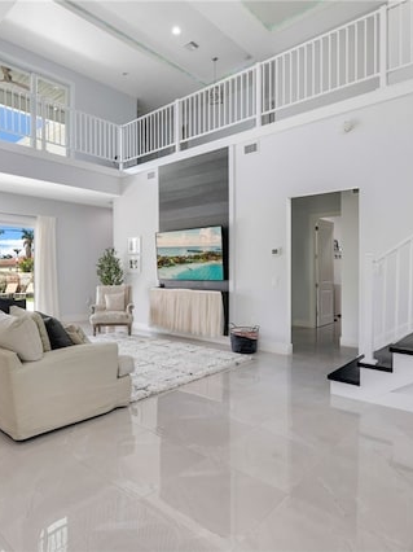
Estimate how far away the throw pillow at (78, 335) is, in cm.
320.8
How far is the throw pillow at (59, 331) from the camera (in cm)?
299.2
